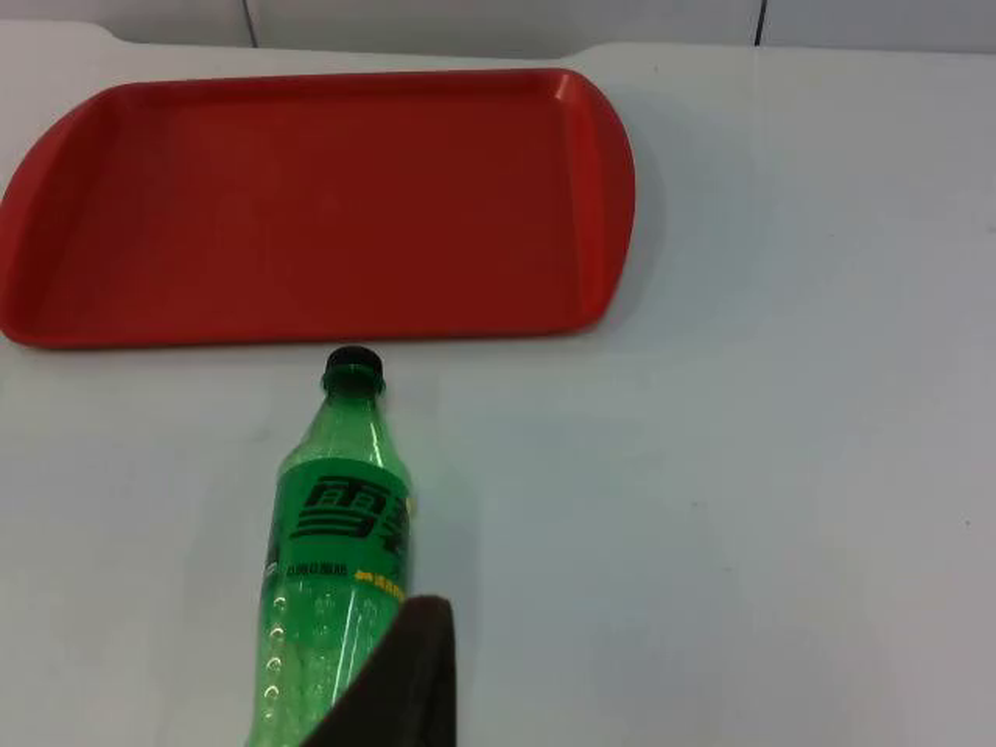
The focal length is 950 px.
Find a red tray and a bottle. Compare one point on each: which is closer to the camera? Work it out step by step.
Red tray: pixel (399, 203), depth ≈ 61.6 cm
Bottle: pixel (333, 576), depth ≈ 37.4 cm
Depths: 37.4 < 61.6
Closer to the camera: bottle
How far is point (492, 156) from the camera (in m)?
0.644
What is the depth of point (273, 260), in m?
0.583
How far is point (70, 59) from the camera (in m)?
0.757
